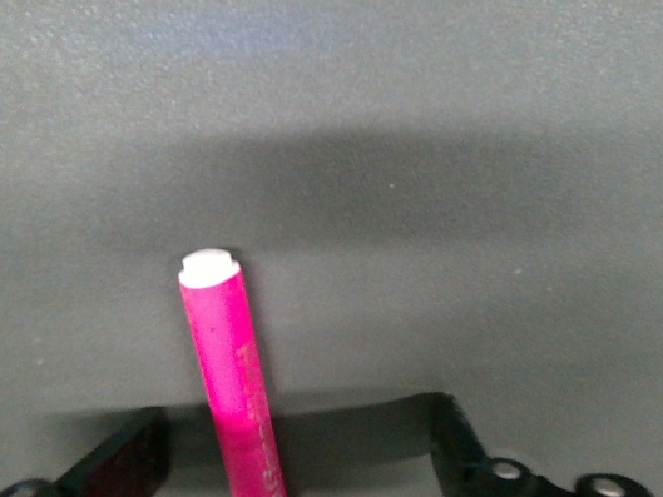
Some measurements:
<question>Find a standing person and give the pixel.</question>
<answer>not in view</answer>
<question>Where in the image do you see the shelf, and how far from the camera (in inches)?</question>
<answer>not in view</answer>
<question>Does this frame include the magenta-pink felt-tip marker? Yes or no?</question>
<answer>yes</answer>
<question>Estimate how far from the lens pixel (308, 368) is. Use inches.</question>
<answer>5.2</answer>
